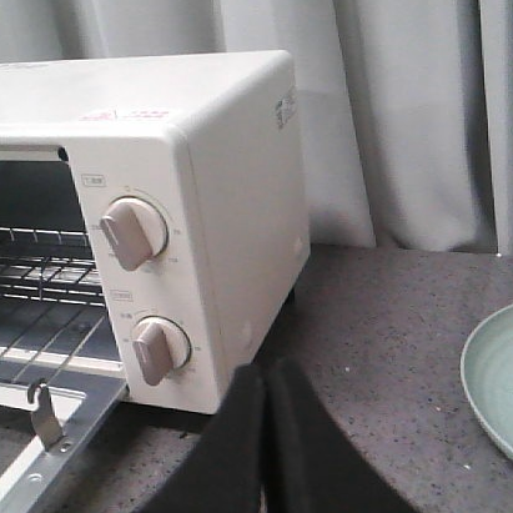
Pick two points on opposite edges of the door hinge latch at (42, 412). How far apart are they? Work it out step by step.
Real span: about 3.9 cm
Edges: (32, 382), (53, 445)
Apparent span = sqrt((53 - 32)^2 + (445 - 382)^2) = 66 px
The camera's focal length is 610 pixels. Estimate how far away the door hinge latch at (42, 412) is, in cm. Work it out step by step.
Distance from the camera = focal length * real span / apparent span = 610 * 3.9 / 66 = 36.0 cm
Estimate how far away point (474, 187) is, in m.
0.568
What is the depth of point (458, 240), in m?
0.595
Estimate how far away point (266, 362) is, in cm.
46.2
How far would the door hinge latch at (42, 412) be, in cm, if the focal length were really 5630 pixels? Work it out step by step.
Distance from the camera = focal length * real span / apparent span = 5630 * 3.9 / 66 = 332.7 cm
